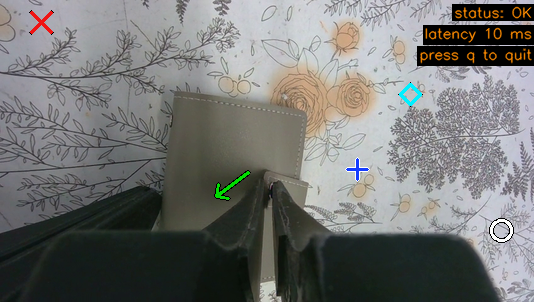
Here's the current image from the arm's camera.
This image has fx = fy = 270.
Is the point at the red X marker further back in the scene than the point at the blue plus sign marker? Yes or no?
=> No.
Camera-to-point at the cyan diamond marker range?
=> 20.3 cm.
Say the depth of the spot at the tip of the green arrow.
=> 15.0 cm.
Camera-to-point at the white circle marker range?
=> 26.2 cm.
